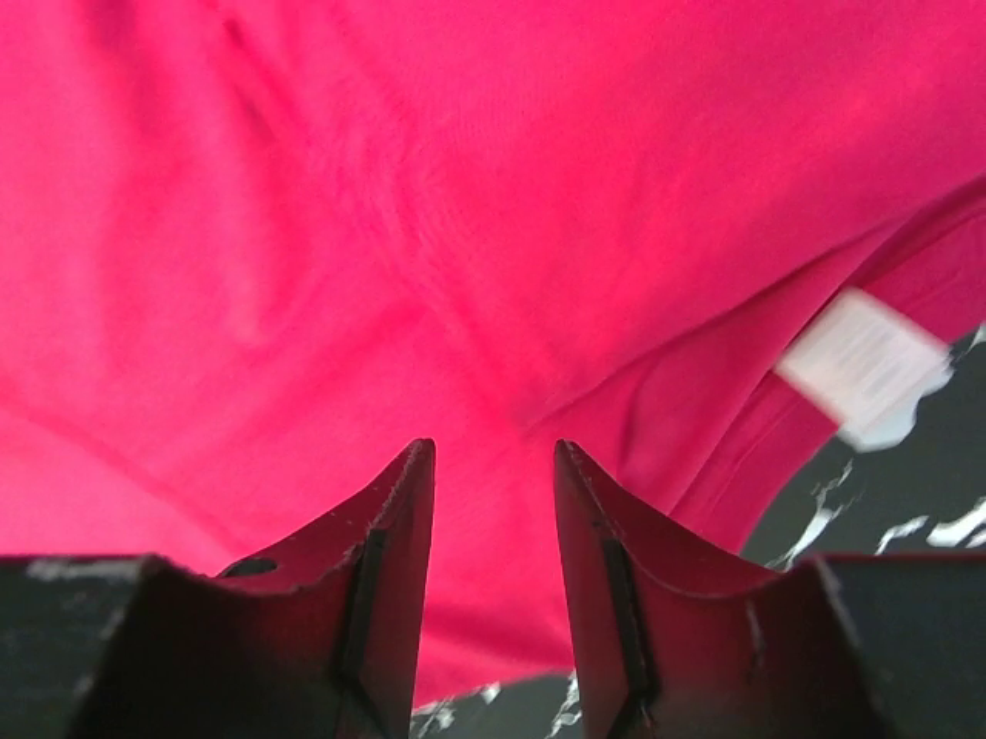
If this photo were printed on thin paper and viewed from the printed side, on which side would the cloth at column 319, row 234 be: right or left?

left

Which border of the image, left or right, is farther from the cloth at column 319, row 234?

right

